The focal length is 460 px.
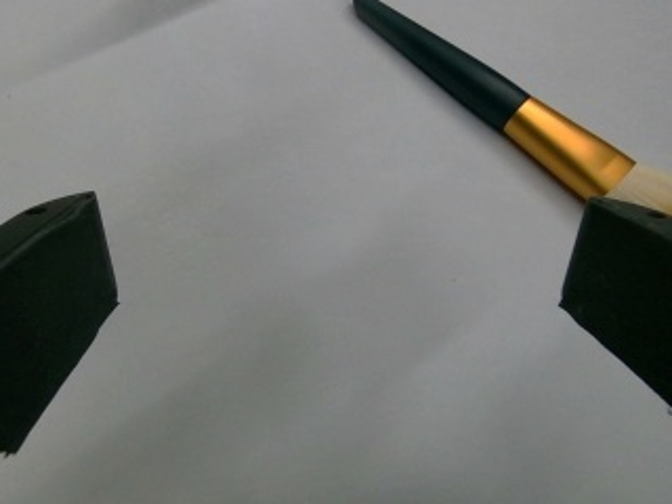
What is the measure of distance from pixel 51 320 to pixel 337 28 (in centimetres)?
19.4

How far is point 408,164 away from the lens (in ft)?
0.61

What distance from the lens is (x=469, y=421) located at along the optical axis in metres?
0.15

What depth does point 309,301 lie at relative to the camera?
0.16 metres

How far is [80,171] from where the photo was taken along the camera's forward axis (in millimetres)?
169

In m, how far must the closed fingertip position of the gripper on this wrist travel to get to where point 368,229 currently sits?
0.07

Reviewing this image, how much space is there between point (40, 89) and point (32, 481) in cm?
15.1

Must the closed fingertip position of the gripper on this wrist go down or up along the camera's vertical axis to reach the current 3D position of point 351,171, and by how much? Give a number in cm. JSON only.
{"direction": "up", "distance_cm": 2.8}

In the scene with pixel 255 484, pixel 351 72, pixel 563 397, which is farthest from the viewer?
pixel 351 72

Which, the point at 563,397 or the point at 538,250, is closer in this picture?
the point at 563,397

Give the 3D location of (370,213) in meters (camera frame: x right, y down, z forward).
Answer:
(0.013, -0.015, 0.175)

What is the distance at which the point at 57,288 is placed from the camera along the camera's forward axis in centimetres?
7.0

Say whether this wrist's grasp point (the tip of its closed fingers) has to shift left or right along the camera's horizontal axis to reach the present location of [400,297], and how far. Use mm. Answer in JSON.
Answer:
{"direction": "right", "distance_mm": 23}

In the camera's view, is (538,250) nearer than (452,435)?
No

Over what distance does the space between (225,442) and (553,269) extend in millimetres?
130

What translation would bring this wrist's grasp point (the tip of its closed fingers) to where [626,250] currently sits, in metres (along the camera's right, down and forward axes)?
(0.049, 0.004, -0.030)

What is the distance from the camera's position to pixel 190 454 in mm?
132

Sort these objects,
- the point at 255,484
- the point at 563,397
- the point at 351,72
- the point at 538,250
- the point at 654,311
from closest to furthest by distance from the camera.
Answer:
the point at 654,311 < the point at 255,484 < the point at 563,397 < the point at 538,250 < the point at 351,72

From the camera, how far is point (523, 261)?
0.17 m

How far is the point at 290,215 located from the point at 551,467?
11.9cm

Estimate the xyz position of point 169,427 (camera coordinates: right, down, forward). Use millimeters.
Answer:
(-51, 53, 135)

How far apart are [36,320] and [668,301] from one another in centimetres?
9.5

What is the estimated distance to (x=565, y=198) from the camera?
18.7 cm

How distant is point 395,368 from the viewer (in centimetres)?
15.0

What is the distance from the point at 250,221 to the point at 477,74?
11.3 centimetres

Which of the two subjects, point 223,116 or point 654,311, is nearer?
point 654,311

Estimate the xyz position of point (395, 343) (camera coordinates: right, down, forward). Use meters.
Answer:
(0.020, 0.031, 0.154)
